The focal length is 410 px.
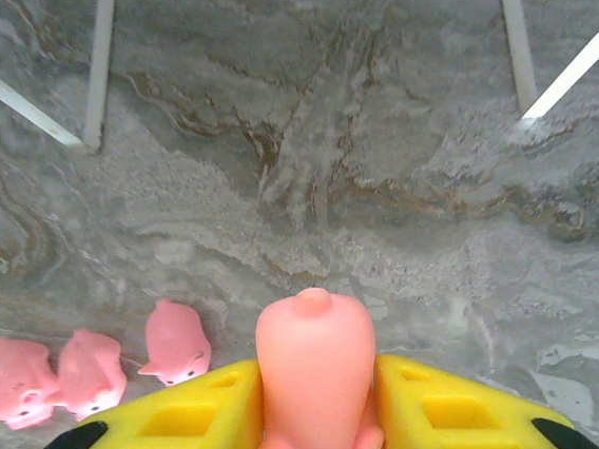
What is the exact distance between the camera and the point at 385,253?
24.1cm

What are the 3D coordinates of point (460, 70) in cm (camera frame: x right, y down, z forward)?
(10.5, -10.1, 26.3)

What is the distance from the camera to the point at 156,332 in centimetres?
21.9

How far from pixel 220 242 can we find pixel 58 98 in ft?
0.514

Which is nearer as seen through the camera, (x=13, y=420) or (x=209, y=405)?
(x=209, y=405)

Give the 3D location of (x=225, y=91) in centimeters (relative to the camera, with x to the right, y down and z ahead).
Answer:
(-4.9, -8.9, 27.5)

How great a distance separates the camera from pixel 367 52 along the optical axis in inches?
10.69

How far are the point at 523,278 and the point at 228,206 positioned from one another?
0.179 metres

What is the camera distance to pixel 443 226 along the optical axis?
241 millimetres

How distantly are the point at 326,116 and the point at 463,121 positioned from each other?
3.41 inches

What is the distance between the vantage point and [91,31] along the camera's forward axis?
0.296 meters

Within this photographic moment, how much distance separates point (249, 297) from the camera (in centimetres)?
24.2

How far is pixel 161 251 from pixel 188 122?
0.086m

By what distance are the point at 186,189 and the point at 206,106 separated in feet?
0.189

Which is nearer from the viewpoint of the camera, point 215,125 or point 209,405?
point 209,405

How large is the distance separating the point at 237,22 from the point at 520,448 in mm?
297

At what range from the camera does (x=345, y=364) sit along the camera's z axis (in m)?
0.081

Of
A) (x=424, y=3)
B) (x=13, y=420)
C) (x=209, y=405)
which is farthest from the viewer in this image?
(x=424, y=3)

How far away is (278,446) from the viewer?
0.079 meters

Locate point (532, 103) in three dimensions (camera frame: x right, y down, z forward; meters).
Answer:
(0.138, -0.072, 0.237)

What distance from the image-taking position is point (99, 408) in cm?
21.9

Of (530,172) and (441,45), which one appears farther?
(441,45)

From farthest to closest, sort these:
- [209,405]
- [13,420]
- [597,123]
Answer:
[597,123], [13,420], [209,405]
